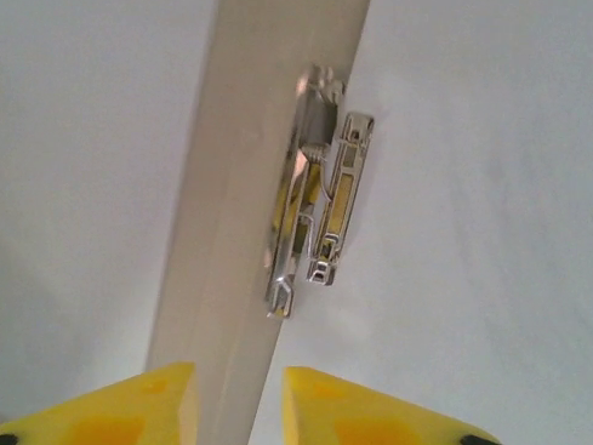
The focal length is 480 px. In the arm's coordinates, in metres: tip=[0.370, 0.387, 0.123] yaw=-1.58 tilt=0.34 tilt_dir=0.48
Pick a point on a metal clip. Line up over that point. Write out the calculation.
Metal clip: pixel (317, 201)
Going straight down, the gripper lands at: (285, 254)
Offset right in the picture ≈ 0.013 m
Offset up in the picture ≈ 0.022 m
Picture right, in the arm's axes = (cos(yaw), sin(yaw)) = (cos(-1.58), sin(-1.58)) = (-0.009, -1.000)
Picture up, in the arm's axes = (-sin(yaw), cos(yaw)) = (1.000, -0.009)
Move = offset right × picture right + offset up × picture up = 0.013 × (-0.009, -1.000) + 0.022 × (1.000, -0.009) = (0.022, -0.013) m
New position = tip + move = (0.370, 0.387) + (0.022, -0.013) = (0.392, 0.374) m
Length of the move = √(0.022² + (-0.013)²) = 0.026 m
Lined up already (within 0.02 m)? 0.026 ≥ 0.02, so no
